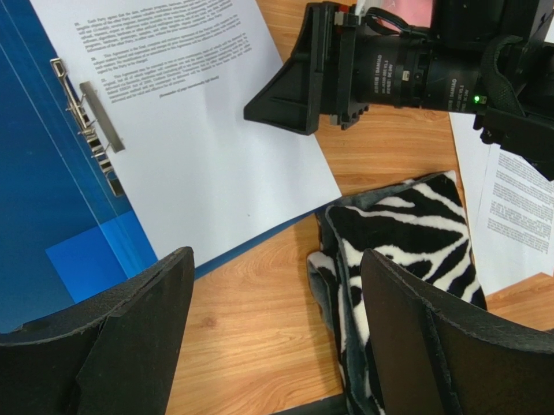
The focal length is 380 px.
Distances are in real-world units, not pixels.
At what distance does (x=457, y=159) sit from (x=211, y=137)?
1.243 ft

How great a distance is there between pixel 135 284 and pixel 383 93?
0.884 ft

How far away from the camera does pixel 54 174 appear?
13.61 inches

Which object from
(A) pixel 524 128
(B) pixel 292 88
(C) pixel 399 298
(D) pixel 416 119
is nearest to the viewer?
(C) pixel 399 298

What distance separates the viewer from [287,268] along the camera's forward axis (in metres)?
0.439

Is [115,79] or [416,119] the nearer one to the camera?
[115,79]

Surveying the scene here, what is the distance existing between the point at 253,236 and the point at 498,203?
0.424 m

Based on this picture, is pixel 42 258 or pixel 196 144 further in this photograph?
pixel 196 144

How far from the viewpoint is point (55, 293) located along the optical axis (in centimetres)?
34.1

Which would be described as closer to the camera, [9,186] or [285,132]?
[9,186]

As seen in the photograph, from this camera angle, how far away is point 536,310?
62.7 cm

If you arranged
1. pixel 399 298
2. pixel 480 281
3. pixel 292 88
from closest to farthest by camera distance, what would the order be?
pixel 399 298 < pixel 292 88 < pixel 480 281

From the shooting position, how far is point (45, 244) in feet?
1.114

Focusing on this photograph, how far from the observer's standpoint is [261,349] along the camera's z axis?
42.0 centimetres

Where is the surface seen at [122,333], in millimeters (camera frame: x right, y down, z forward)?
(-34, 28, 81)

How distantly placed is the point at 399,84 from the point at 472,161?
34.9 cm

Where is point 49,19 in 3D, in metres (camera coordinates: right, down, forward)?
(-0.213, -0.176, 0.350)

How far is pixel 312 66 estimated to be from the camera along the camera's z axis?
298 millimetres

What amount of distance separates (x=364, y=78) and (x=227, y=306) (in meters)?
0.267

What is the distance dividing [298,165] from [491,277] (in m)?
0.375

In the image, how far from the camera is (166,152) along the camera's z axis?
38.7 centimetres

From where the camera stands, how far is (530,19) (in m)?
0.230

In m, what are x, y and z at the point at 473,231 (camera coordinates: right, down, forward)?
(0.303, 0.037, 0.572)
